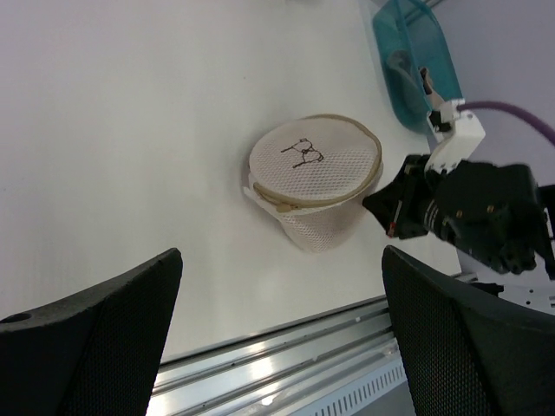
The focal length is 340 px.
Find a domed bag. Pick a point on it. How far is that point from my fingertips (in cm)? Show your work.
Where the fingertips would meet: pixel (278, 252), depth ≈ 14.9 cm
Domed bag: pixel (315, 166), depth ≈ 39.1 cm
Ahead = object depth − fingertip depth = 39.1 − 14.9 = 24.2 cm
Right of the fingertips ≈ 3.9 cm
Down from the fingertips ≈ -6.8 cm
Straight-line distance = √(ahead² + right² + down²) = √(24.2² + 3.9² + (-6.8)²) = 25.4 cm
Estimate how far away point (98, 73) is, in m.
0.350
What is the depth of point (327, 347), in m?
0.461
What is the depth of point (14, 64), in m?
0.303
